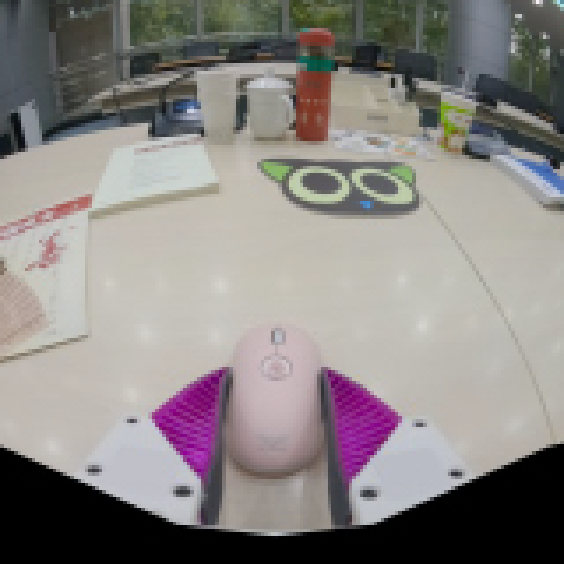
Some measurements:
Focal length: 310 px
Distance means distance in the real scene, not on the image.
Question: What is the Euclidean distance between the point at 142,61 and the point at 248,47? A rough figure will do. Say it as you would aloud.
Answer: eight feet

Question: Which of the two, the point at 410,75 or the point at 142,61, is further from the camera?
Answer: the point at 142,61

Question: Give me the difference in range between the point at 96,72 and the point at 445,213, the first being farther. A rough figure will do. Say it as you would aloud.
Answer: ten feet

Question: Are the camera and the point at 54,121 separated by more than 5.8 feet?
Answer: yes

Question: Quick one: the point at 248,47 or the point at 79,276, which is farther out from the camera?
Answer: the point at 248,47

